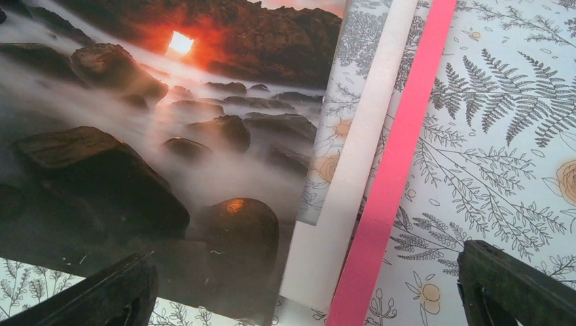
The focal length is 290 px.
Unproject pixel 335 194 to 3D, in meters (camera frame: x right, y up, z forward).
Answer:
(0.035, -0.022, 0.217)

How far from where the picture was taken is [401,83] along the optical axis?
259 mm

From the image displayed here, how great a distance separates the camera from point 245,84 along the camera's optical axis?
0.27 metres

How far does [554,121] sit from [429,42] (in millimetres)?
116

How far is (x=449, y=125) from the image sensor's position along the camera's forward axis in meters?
0.23

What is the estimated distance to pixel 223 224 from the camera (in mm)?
215

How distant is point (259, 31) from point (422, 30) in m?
0.16

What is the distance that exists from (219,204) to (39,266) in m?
0.14

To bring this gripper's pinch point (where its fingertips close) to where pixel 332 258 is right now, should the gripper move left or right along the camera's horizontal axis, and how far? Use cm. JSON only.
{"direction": "right", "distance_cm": 2.7}

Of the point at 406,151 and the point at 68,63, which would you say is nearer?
the point at 406,151

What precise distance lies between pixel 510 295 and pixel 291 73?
0.24 metres

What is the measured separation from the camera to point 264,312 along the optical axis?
0.623ft

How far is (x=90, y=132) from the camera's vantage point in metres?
0.23

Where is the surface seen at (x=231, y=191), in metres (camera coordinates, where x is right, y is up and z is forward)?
(-0.045, -0.020, 0.226)

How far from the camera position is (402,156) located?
0.21m

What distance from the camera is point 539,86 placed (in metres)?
0.24

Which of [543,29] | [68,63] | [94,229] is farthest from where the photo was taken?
[543,29]

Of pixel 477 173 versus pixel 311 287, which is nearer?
pixel 311 287

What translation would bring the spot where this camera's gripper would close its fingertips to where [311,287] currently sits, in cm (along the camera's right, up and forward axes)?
(1.3, -4.6, 9.5)

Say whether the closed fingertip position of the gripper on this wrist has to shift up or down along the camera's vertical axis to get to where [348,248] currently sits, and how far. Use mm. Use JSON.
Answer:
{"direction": "down", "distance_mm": 23}

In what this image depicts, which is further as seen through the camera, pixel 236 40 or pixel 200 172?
pixel 236 40

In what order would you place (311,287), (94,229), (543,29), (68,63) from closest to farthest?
1. (311,287)
2. (94,229)
3. (68,63)
4. (543,29)

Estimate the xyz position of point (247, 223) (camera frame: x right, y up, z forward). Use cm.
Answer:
(-3.1, -4.2, 21.4)

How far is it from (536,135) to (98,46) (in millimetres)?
367

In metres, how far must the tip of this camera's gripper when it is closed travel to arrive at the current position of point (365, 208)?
0.11

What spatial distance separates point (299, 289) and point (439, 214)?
0.363 feet

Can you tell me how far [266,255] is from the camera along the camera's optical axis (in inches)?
8.04
